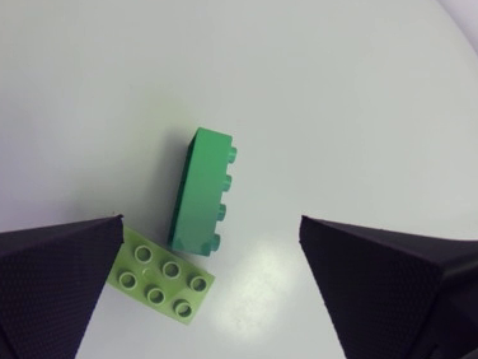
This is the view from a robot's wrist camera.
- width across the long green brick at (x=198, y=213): 2.0 centimeters
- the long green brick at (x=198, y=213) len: 6.2 centimeters
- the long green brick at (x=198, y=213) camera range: 13.6 centimeters
